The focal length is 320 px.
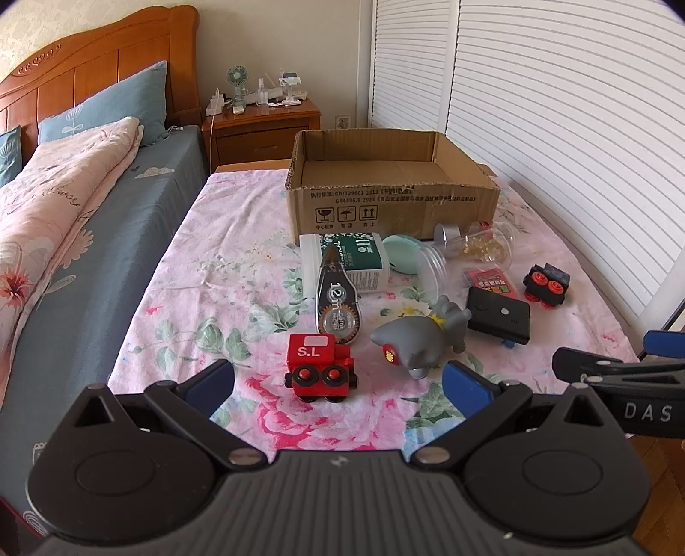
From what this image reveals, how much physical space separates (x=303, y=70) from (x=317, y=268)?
1465 millimetres

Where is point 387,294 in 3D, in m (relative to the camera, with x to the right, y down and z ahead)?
(0.048, 0.008, 0.319)

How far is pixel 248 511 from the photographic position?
0.043m

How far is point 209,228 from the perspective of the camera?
1.342ft

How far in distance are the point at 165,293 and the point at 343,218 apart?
0.219 metres

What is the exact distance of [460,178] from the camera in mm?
447

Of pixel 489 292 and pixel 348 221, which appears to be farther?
pixel 348 221

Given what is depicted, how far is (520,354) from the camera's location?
0.261 m

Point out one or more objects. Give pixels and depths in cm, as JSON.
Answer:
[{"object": "floral cloth", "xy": [240, 240], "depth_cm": 38.8}, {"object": "red toy train", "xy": [321, 367], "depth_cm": 22.6}, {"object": "empty cardboard box", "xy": [394, 205], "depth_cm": 34.3}]

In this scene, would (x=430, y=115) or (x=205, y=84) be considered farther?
(x=205, y=84)

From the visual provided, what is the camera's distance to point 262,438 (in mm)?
211

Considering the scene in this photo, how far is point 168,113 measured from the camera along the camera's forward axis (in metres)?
1.082

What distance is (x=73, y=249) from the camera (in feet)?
1.711

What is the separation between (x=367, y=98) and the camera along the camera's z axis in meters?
1.449

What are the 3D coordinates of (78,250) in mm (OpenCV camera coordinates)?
(-566, -79, 518)

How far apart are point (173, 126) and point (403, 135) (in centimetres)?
103.6

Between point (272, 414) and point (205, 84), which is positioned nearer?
point (272, 414)

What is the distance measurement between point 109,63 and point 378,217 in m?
1.490
